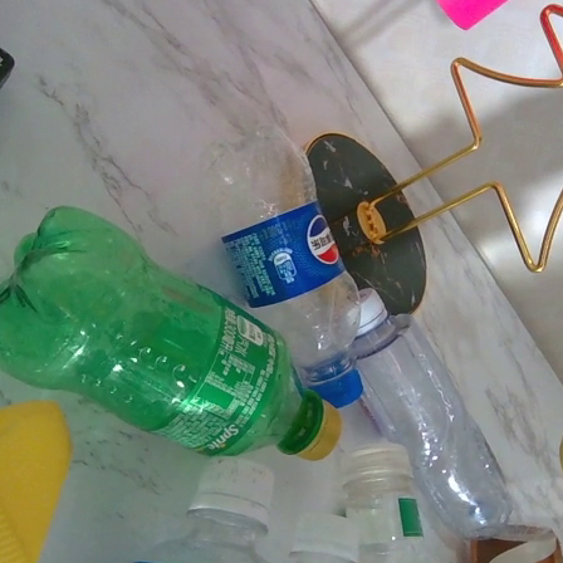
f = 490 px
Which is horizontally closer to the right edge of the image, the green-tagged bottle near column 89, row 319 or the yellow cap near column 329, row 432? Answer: the yellow cap
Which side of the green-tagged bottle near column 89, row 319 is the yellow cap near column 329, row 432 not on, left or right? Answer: left
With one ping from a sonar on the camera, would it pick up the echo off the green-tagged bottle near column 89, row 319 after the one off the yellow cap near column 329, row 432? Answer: no
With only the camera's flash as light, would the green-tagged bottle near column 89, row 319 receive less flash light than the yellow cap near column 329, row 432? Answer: no
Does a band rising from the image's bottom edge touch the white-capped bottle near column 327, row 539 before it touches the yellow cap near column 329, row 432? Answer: yes
